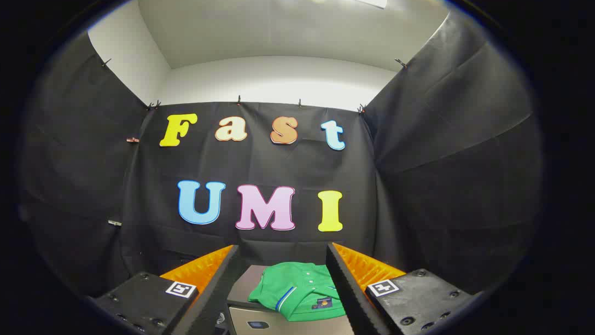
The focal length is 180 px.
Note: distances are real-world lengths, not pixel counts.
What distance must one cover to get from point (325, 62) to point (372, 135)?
1394mm

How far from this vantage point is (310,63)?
6.041 ft

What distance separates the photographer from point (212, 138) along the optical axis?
1.153 metres

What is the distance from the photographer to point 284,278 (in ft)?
1.295

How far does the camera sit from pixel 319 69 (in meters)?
1.796

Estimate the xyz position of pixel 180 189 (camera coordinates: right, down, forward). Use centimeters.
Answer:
(-75.0, 16.2, 97.2)

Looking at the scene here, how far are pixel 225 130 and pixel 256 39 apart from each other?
1529mm

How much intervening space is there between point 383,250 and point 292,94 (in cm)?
159.0

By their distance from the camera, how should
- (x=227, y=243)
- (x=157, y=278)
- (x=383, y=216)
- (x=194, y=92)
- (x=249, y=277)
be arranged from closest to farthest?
1. (x=157, y=278)
2. (x=249, y=277)
3. (x=227, y=243)
4. (x=383, y=216)
5. (x=194, y=92)

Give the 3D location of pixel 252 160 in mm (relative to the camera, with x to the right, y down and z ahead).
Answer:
(-290, -56, 1142)

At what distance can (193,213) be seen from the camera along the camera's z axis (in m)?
0.933

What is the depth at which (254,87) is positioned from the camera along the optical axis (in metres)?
1.515

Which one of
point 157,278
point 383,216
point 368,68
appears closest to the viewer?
point 157,278

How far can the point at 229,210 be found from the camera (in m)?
0.988

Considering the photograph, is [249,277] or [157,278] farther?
[249,277]

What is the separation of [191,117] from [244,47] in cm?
138.0

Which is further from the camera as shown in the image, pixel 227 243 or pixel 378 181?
pixel 378 181

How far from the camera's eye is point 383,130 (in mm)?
1139

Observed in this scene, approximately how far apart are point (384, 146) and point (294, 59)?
167.0cm

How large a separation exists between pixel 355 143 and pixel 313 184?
498mm

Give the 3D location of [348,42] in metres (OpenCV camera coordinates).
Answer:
(0.684, -1.829, 1.673)

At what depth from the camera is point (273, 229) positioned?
98.8 cm

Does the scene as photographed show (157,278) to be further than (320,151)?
No
